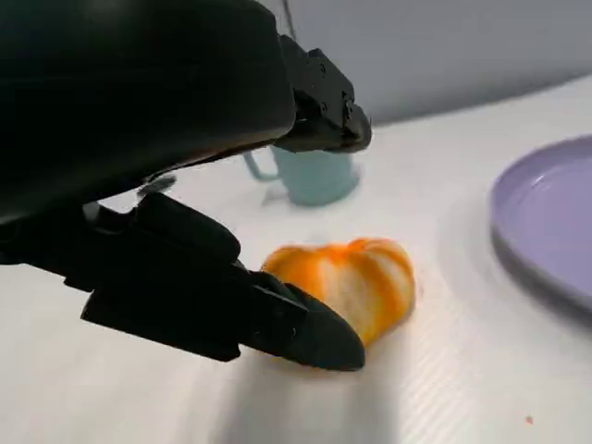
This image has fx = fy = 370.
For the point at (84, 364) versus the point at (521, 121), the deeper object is the point at (521, 121).
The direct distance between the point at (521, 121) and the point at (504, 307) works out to 25.2cm.
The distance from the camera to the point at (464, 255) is 24.7cm.
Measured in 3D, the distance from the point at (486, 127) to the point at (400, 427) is 32.7cm.
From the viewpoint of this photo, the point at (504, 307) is 20.6cm away.
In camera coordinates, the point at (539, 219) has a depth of 24.3cm.
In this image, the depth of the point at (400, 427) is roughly 17.1cm.
